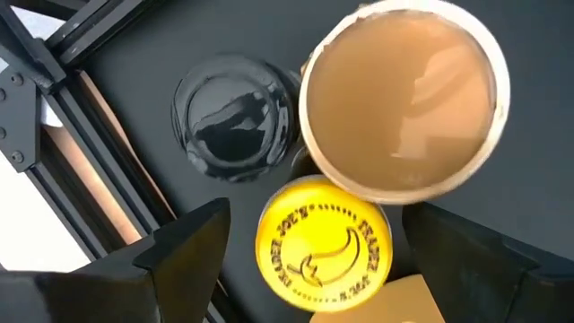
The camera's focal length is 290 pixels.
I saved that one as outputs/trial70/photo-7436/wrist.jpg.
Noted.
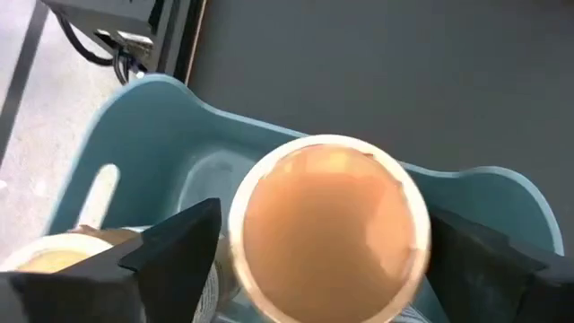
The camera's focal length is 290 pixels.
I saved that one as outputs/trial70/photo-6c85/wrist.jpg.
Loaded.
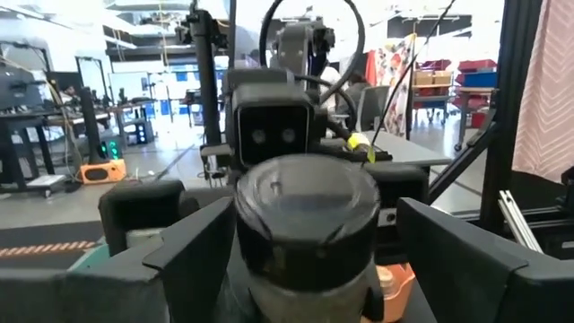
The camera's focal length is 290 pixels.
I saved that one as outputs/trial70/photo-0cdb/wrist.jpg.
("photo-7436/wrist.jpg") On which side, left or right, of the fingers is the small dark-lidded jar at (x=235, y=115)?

left

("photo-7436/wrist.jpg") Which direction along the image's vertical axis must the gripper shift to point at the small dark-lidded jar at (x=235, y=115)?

up

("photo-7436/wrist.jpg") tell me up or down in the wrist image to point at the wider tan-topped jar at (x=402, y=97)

up

